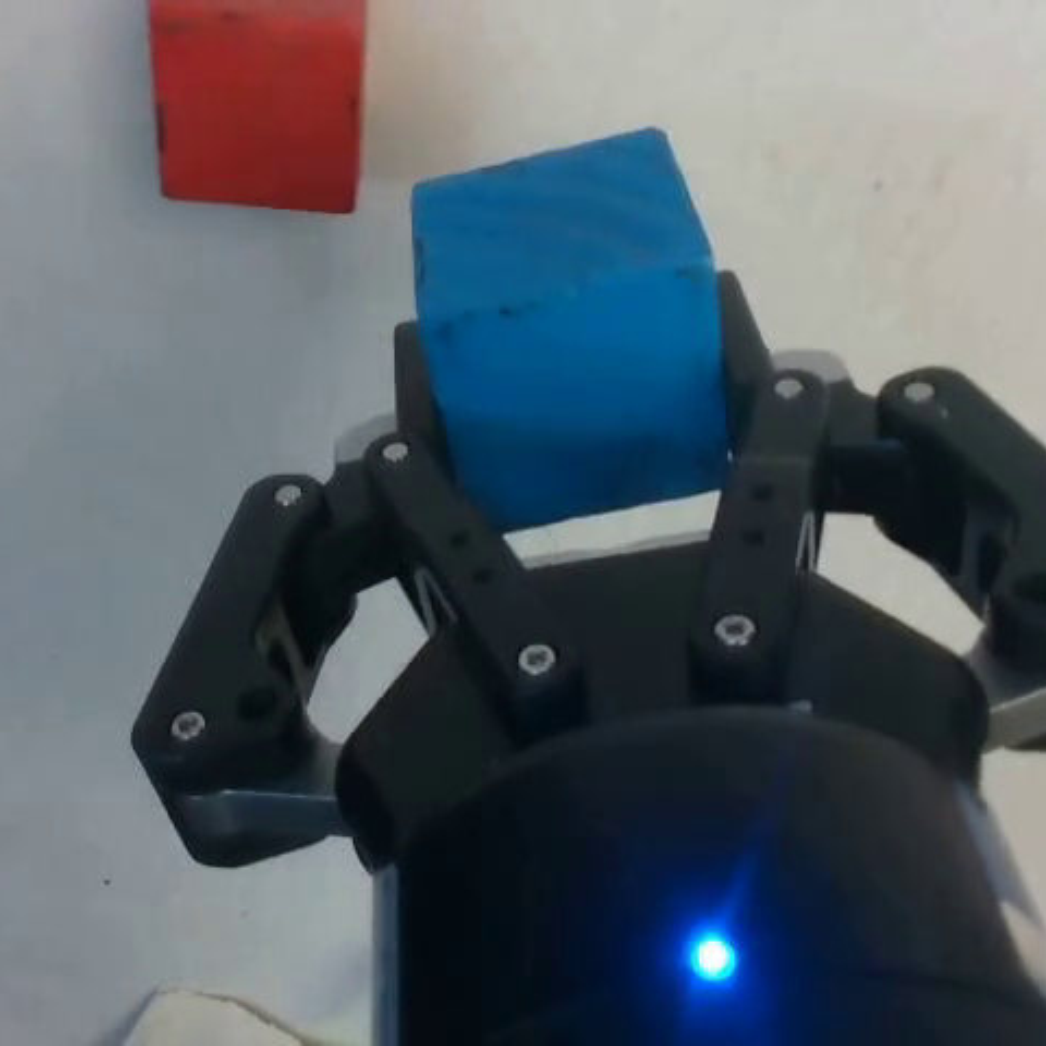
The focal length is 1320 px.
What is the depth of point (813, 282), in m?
0.405
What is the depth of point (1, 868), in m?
0.599
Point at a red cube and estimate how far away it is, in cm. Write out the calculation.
Location: (258, 101)
Edges: (155, 106), (362, 106)
Span in the image = 362 - 155 = 207 px
Physical span: about 5.0 cm
Depth = focal length * physical span / span in the image = 1320 * 5.0 / 207 = 31.9 cm
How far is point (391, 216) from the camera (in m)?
0.393
